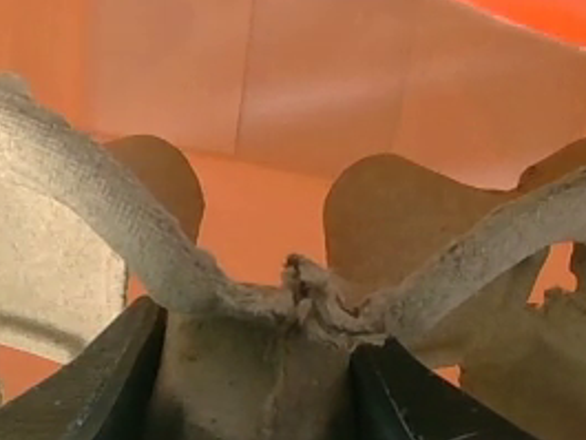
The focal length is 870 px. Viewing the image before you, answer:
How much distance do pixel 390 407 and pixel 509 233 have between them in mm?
34

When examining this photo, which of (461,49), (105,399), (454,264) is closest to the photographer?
(105,399)

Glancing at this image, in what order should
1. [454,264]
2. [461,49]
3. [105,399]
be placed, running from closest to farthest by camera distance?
[105,399] < [454,264] < [461,49]

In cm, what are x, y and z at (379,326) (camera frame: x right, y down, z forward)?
(1.1, 1.4, 11.6)

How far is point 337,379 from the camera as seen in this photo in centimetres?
11.3

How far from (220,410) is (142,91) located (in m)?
0.269

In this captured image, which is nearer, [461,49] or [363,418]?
[363,418]

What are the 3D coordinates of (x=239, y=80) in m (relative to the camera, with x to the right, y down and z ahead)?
(-0.022, -0.057, 0.353)

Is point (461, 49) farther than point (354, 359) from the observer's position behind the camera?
Yes

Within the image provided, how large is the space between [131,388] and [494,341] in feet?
0.256

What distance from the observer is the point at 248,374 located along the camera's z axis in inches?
4.27

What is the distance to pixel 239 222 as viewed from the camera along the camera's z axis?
0.363 meters

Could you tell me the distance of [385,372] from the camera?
10.3 centimetres

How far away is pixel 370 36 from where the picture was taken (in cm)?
33.8

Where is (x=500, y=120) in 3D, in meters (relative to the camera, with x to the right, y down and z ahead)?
(0.081, -0.039, 0.341)

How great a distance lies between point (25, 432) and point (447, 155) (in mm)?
283

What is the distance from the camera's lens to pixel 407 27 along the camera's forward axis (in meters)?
0.334

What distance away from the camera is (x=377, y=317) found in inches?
4.54

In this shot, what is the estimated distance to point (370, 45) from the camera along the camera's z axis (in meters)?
0.339

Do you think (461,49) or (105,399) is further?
(461,49)

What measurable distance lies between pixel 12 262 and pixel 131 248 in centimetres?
6.0

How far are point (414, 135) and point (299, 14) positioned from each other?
6.7cm

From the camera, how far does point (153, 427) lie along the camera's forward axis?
0.363ft
